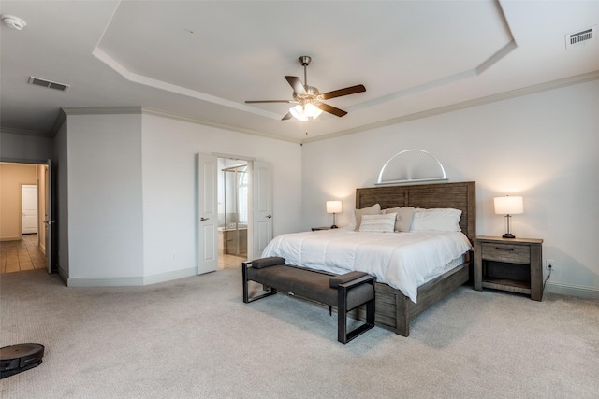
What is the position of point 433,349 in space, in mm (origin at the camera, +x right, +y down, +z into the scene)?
(1100, 1226, 2420)

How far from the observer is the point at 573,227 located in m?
3.69

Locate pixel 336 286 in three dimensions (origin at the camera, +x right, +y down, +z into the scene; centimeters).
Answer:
(33, 78, 263)

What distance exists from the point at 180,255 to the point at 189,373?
3.07m

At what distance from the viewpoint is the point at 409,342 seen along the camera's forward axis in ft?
8.35

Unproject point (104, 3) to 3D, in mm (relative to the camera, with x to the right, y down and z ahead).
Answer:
(-1455, -1465, 2203)

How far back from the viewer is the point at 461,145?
4.59m

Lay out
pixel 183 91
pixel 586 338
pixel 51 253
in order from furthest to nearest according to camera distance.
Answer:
1. pixel 51 253
2. pixel 183 91
3. pixel 586 338

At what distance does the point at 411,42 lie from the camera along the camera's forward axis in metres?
2.98

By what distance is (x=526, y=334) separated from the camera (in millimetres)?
2648

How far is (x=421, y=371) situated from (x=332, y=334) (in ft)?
2.73

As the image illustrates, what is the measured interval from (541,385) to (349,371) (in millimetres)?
1238

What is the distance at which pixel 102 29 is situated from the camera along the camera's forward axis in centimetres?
254

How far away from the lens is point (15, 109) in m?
4.52

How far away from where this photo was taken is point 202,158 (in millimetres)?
5148

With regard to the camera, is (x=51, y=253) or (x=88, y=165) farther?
(x=51, y=253)

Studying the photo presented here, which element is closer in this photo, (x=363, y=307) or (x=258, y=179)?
(x=363, y=307)

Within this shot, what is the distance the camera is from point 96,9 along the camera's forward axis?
2275 millimetres

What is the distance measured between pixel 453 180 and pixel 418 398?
12.0 ft

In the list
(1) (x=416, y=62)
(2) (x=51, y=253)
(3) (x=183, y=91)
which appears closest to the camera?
(1) (x=416, y=62)

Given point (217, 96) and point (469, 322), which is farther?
point (217, 96)

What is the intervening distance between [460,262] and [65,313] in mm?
4902

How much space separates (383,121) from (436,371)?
4.32m
